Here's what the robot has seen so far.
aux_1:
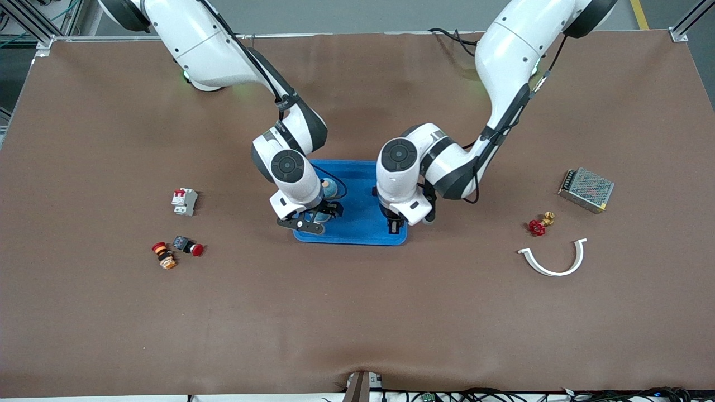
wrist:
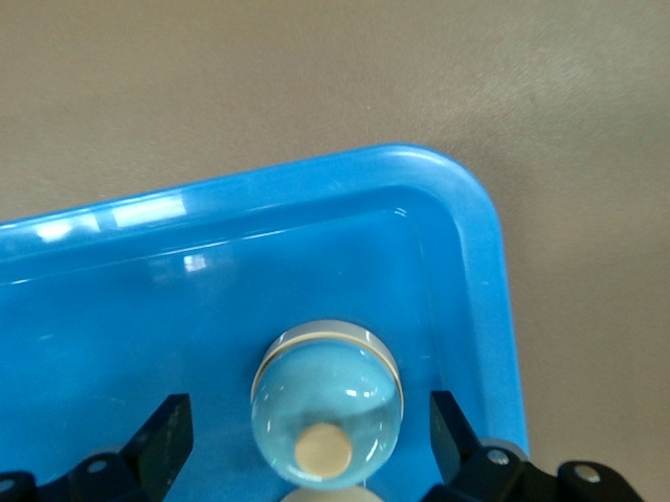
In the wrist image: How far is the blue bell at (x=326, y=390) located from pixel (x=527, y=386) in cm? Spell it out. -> nine centimetres
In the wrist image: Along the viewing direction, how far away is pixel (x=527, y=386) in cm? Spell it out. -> eighteen centimetres
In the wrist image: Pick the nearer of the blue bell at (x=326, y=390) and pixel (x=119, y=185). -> the blue bell at (x=326, y=390)
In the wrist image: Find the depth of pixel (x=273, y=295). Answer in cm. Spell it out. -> seventeen centimetres
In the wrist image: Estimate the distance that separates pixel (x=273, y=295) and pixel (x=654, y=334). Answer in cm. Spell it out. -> sixteen centimetres
